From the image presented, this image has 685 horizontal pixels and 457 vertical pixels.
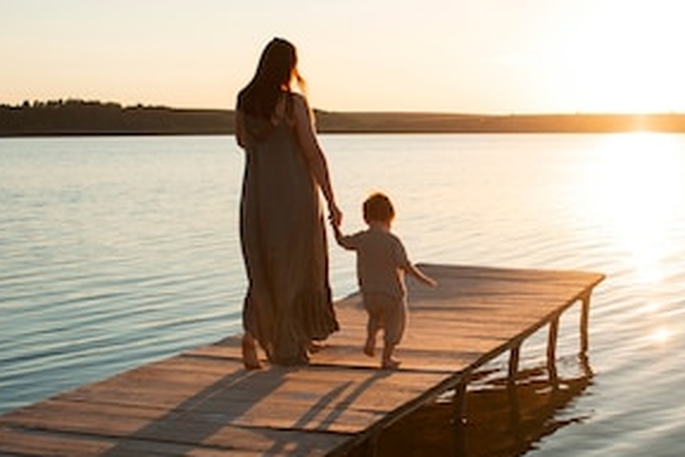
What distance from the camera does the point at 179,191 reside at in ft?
161

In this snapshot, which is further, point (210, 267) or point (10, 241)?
point (10, 241)

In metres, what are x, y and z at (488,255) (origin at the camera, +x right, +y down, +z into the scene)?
(3.51, 0.66, 25.18)

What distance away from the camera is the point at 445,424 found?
10.9 meters

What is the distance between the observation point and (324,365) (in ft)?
30.7

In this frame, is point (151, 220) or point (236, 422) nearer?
point (236, 422)

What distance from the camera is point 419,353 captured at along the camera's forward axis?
9858 millimetres

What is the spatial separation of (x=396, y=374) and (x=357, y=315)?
3.03 meters

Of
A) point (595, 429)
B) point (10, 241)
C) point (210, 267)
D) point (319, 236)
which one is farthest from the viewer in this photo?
point (10, 241)

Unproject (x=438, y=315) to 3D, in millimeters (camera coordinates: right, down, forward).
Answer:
(1098, 992, 11937)

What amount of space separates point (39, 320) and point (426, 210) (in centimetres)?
2389

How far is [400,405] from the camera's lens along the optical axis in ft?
26.3

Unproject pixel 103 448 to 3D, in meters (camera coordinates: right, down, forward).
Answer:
(-1.58, 1.46, 6.94)

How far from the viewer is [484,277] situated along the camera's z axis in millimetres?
14692

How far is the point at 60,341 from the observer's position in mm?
14647

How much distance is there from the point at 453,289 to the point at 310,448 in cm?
713

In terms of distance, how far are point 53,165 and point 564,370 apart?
223 ft

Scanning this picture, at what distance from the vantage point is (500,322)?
11.4 metres

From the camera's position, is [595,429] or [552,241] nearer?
[595,429]

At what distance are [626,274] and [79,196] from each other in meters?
28.5

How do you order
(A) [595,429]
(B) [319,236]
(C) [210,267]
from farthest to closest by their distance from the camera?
(C) [210,267] → (A) [595,429] → (B) [319,236]

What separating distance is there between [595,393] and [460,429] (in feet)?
7.90

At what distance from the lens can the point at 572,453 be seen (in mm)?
9843
